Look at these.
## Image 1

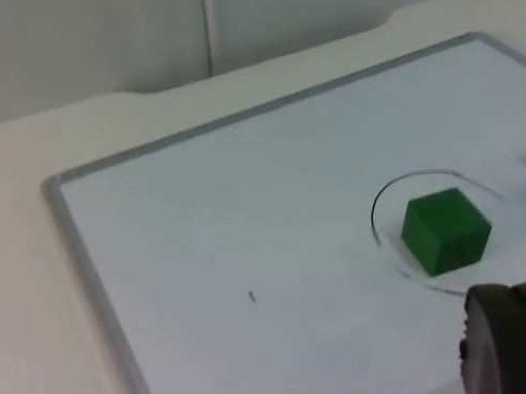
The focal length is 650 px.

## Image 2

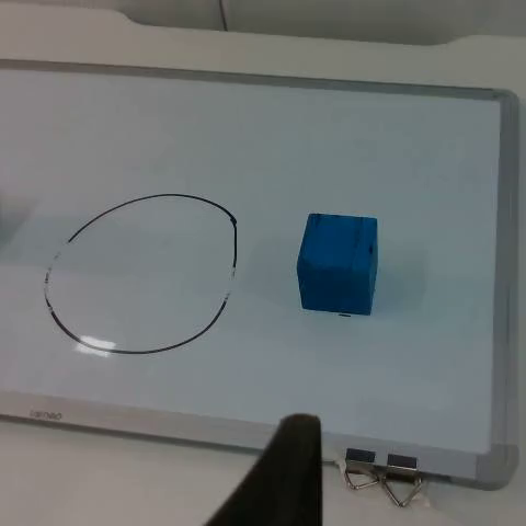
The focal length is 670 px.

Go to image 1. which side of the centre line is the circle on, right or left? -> right
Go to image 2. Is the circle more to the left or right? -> left
